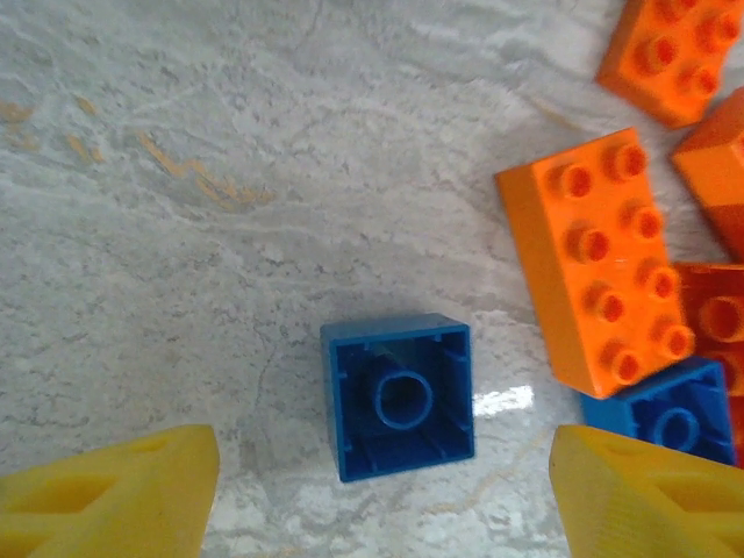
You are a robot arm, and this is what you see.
After the wrist spins the camera half a turn around its viewing axis, where would the blue lego at pixel (416, 407) be relative to the orange brick at pixel (585, 217): left or right? Answer in JSON.
Answer: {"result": "right"}
Which direction would be a mistaken instruction for sliding from the blue lego at pixel (416, 407) over to the orange brick at pixel (585, 217) in this image, right or left? Answer in JSON.
Answer: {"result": "left"}
